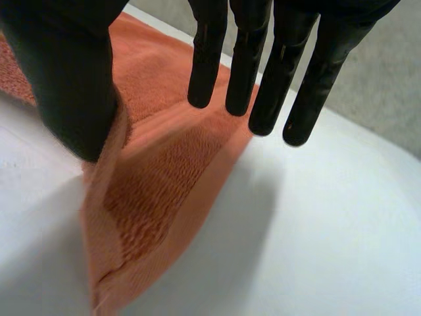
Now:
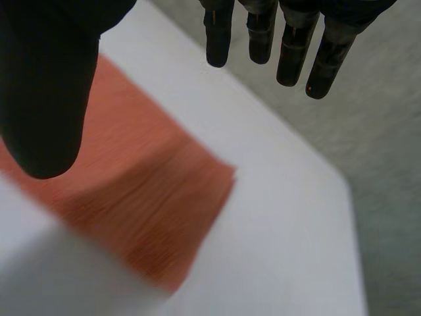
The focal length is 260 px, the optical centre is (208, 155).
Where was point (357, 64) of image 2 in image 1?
[400, 18]
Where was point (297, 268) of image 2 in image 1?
out of view
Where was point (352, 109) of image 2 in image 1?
[405, 71]
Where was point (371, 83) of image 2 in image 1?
out of view
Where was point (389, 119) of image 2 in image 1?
out of view
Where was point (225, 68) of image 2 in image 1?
hidden
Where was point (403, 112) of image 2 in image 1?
out of view
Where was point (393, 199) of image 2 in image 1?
out of view
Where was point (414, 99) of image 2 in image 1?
out of view
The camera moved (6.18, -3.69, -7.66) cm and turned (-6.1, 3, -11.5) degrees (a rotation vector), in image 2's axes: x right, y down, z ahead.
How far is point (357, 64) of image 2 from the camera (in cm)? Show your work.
Match in image 1: (400, 18)
Lens distortion: small
With the camera's turn undone = (400, 18) rotated by (6.1, -3, 11.5) degrees = (416, 29)
Disparity in x = 416 - 357 = 59 px
Pixels from centre = 416 - 208 = 208 px
Depth = (focal length × move right - pixels from centre × move ahead) / disparity = (260 × 6.18 - 208 × (-7.66)) / 59 = (1606.8 - (-1593.28)) / 59 = 3200.08 / 59 = 54.2 cm
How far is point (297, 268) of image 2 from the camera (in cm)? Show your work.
Match in image 1: out of view, so can't triangulate
Depth ≈ 33.5 cm
